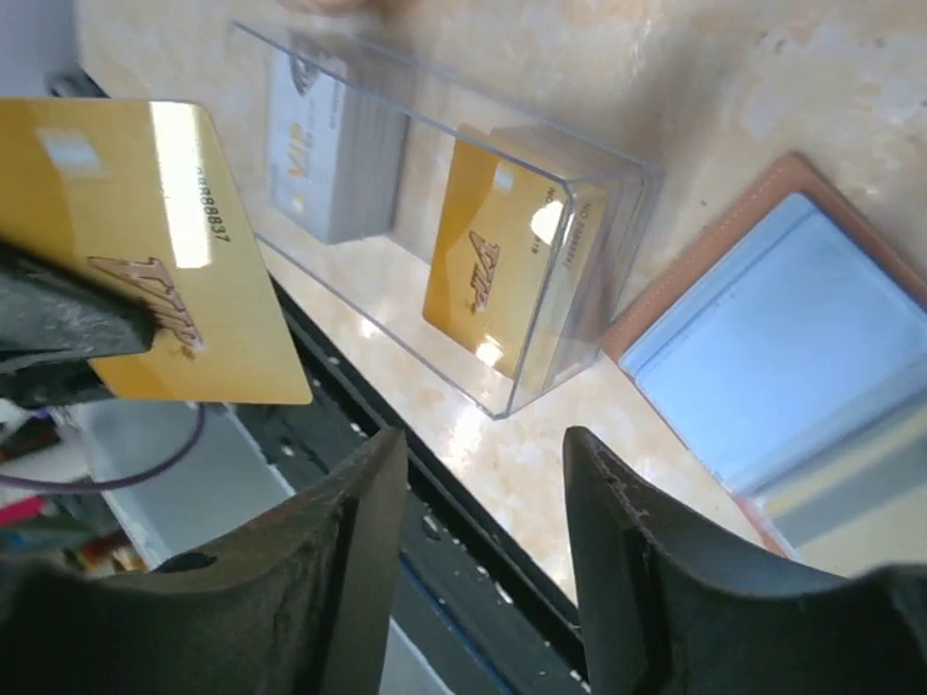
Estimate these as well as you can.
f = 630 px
To line up with the brown card holder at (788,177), the gripper must shift right.
The left-right offset of the yellow credit card at (89,177) with respect to the end effector is 7.3 centimetres left.
